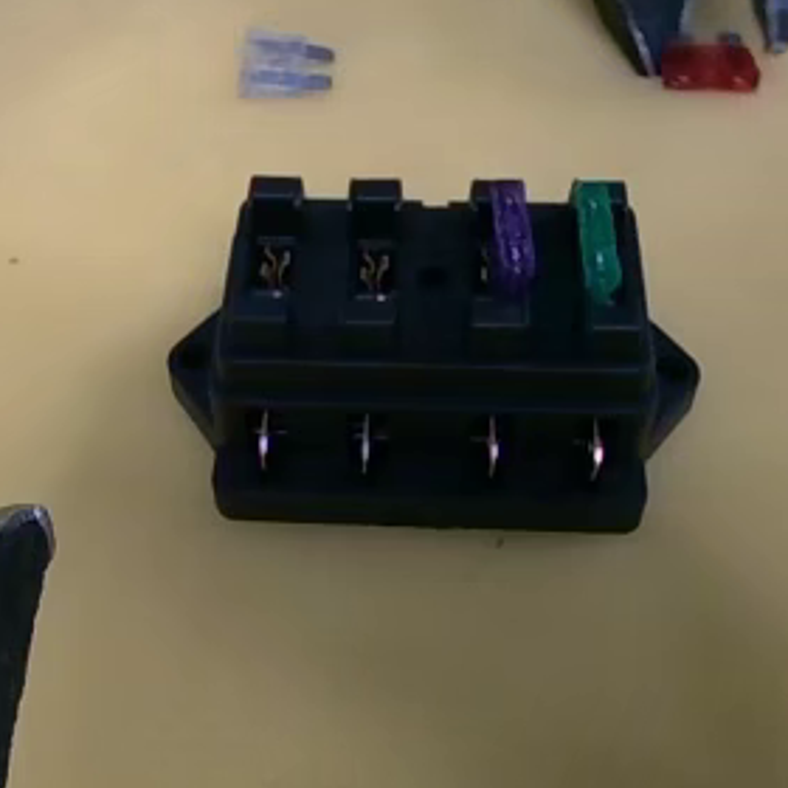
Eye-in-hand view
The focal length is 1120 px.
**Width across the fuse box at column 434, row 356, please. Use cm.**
4.9 cm

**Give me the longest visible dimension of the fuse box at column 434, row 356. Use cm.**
8.5 cm

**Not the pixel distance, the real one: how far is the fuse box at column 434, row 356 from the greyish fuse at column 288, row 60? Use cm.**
11.0 cm

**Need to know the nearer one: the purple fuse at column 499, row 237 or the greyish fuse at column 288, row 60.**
the purple fuse

